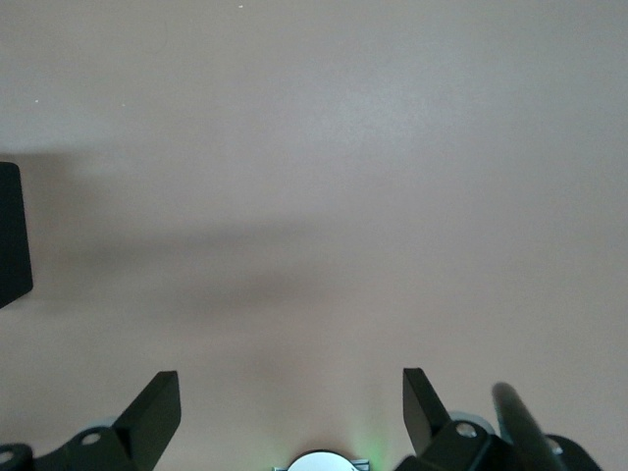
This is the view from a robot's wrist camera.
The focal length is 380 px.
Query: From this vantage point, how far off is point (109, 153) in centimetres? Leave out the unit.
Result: 61.3
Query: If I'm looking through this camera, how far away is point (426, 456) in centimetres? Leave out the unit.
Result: 9.3
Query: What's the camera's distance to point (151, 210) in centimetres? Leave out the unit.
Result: 63.1
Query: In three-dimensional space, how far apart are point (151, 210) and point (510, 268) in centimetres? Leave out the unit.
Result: 61.4
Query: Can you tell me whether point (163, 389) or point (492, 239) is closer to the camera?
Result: point (163, 389)
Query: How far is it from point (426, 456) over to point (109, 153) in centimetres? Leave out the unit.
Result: 66.3
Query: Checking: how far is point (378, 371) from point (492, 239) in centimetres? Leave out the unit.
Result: 30.4
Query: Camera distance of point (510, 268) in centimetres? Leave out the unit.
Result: 64.4
